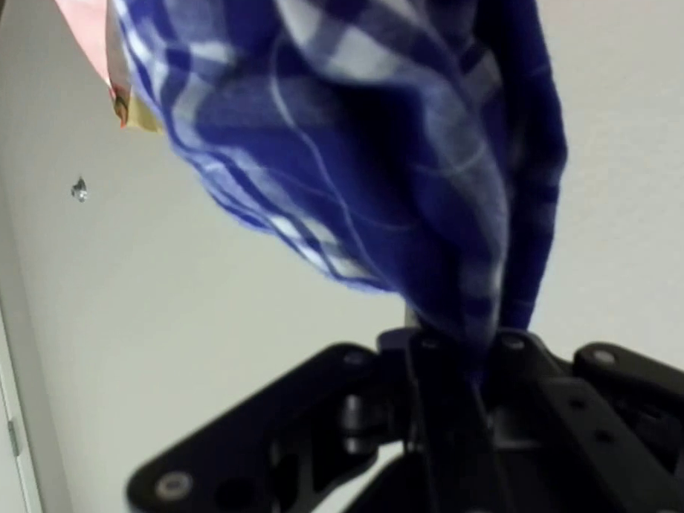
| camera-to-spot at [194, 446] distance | 9.2 cm |
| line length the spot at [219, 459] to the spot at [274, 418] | 1.3 cm |
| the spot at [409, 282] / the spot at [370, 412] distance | 3.0 cm |
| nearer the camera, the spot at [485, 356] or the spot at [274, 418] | The spot at [274, 418] |
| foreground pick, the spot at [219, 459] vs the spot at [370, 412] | The spot at [219, 459] |
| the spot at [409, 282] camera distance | 12.4 cm |
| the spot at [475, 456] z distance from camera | 8.3 cm |
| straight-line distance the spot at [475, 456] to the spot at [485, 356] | 4.3 cm |
